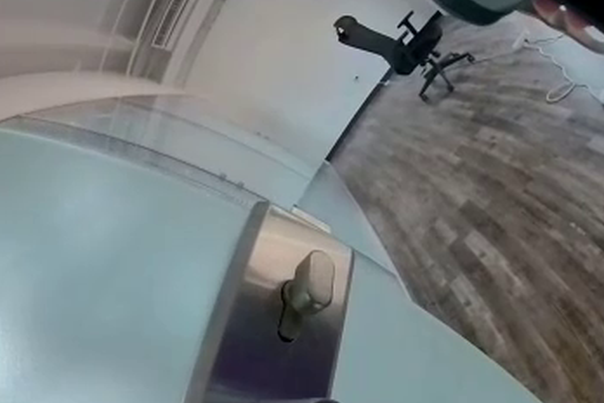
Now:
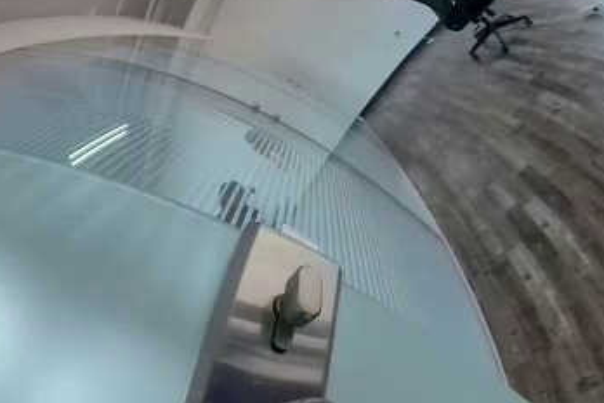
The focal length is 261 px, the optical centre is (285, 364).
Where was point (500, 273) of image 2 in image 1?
[445, 303]
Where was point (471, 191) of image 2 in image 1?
[419, 230]
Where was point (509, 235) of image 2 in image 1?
[451, 267]
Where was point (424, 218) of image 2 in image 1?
[379, 259]
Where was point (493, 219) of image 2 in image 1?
[438, 254]
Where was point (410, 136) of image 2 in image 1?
[369, 178]
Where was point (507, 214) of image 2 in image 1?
[450, 248]
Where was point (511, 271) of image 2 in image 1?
[453, 300]
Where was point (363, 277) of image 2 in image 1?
hidden
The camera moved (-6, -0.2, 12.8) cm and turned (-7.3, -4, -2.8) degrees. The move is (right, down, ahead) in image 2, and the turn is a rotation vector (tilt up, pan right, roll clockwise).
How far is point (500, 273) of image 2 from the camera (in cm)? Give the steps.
In image 1: (445, 303)
Lens distortion: too large to triangulate
Depth by eye ≈ 94.4 cm
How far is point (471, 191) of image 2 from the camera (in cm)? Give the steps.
In image 1: (419, 230)
Lens distortion: too large to triangulate
Depth by eye ≈ 115.2 cm
